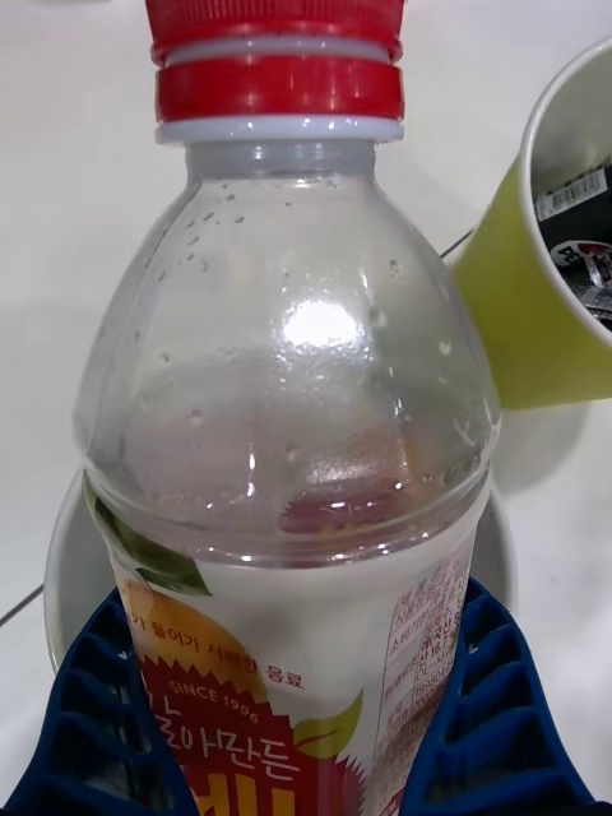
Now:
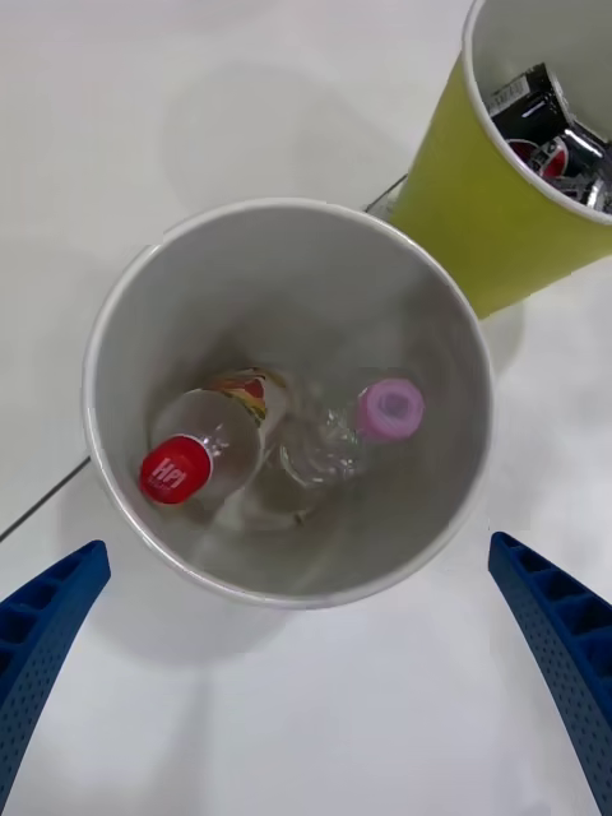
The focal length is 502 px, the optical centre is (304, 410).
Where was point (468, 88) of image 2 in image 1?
[521, 206]
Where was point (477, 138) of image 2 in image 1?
[527, 263]
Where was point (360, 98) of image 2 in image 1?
[422, 150]
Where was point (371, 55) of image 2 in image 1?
[440, 100]
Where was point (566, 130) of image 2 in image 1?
out of view
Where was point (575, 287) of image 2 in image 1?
out of view
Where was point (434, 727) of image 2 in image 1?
out of view
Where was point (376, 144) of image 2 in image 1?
[434, 203]
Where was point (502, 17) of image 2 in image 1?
[582, 101]
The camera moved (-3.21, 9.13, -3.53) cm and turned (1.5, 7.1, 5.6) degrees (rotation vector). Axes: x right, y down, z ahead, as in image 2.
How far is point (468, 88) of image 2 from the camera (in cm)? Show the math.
In image 1: (521, 206)
Lens distortion: small
With the camera's turn undone = (521, 206) rotated by (-1.5, -7.1, -5.6) degrees = (430, 213)
Shift in y = 213 − 88 = 125 px
Pixels from centre = 213 − 410 = -197 px
Depth = (focal length × move down − pixels from centre × move ahead) ÷ shift = (502 × 9.13 − (-197) × (-3.53)) ÷ 125 = (4583.26 − 695.41) ÷ 125 = 3887.85 ÷ 125 = 31.1 cm
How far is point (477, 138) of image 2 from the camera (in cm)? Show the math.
In image 1: (527, 263)
Lens distortion: small
With the camera's turn undone = (527, 263) rotated by (-1.5, -7.1, -5.6) degrees = (441, 266)
Shift in y = 266 − 138 = 128 px
Pixels from centre = 266 − 410 = -144 px
Depth = (focal length × move down − pixels from centre × move ahead) ÷ shift = (502 × 9.13 − (-144) × (-3.53)) ÷ 128 = (4583.26 − 508.32) ÷ 128 = 4074.94 ÷ 128 = 31.8 cm
